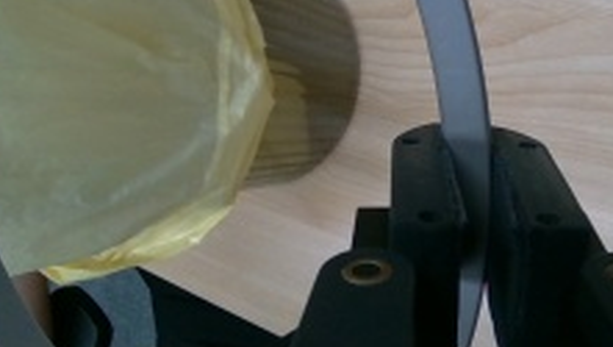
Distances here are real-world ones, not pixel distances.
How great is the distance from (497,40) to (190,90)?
19.3 cm

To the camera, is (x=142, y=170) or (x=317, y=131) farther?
(x=317, y=131)

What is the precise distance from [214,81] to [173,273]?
314mm

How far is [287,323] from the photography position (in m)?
0.49

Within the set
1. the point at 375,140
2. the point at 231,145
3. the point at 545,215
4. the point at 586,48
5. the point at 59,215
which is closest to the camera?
the point at 545,215

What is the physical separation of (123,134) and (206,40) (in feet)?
0.19

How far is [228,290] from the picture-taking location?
526 millimetres

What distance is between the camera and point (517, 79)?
357mm

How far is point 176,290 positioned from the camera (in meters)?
0.58

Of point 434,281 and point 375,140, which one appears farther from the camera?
point 375,140

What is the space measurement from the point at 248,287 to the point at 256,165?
153 mm

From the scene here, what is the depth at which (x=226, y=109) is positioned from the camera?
30.0 cm

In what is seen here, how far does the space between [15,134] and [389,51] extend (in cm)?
24.4

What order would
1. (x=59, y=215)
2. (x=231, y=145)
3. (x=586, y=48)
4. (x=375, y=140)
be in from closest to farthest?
(x=59, y=215) → (x=231, y=145) → (x=586, y=48) → (x=375, y=140)

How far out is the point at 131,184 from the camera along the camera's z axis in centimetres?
28.6

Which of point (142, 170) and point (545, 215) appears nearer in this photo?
point (545, 215)

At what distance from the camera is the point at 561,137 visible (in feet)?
1.12

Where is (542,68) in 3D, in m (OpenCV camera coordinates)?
(0.143, -0.064, 0.346)

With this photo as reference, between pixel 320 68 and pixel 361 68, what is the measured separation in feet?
0.10

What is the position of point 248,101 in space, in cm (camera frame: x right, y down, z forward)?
(-2.7, -3.6, 30.4)

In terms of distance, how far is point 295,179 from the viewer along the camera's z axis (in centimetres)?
47.3

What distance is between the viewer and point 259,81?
305 mm

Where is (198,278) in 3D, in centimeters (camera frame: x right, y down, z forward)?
(-9.0, 9.0, 55.0)
